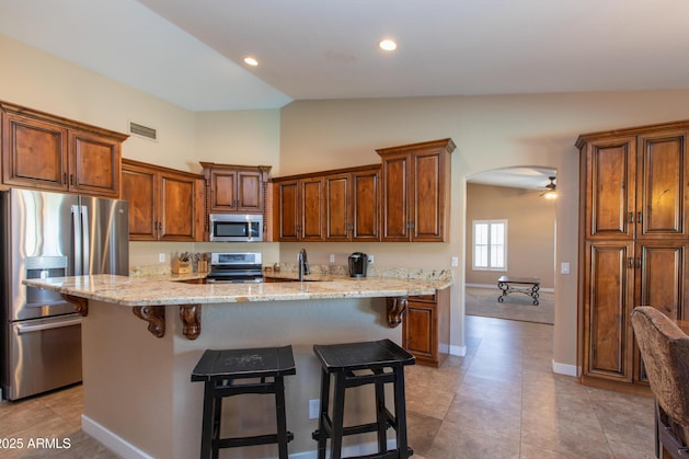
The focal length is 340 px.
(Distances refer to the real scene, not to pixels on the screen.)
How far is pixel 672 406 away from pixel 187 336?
2100mm

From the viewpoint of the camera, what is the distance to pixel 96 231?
317 centimetres

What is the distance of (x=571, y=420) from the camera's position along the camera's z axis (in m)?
2.56

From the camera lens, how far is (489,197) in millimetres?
9792

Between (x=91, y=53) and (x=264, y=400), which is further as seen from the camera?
(x=91, y=53)

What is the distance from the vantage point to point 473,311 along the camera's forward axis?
650 centimetres

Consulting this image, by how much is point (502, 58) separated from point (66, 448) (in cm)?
431

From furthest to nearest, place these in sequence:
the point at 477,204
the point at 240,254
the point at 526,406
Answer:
the point at 477,204, the point at 240,254, the point at 526,406

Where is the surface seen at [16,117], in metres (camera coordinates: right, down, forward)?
(-2.68, -0.91, 2.75)

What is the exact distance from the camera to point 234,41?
3.05 m

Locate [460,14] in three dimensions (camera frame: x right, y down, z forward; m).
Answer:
(0.79, -1.46, 2.30)

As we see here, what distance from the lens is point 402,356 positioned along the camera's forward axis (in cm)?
168

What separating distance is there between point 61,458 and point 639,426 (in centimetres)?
391

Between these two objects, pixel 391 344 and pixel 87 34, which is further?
pixel 87 34

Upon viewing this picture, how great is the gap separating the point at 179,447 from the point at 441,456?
5.09ft

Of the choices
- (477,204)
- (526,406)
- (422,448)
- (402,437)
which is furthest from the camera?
(477,204)

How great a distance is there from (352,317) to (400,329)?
1.11 ft

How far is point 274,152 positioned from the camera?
5.16 m

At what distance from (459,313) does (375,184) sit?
1.83 m

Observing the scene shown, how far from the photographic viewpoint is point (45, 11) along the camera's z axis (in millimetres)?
2818

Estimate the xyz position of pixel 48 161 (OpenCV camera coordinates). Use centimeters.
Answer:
(-260, -60, 295)

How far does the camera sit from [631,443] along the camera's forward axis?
2.26m

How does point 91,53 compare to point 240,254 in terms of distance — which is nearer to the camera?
point 91,53
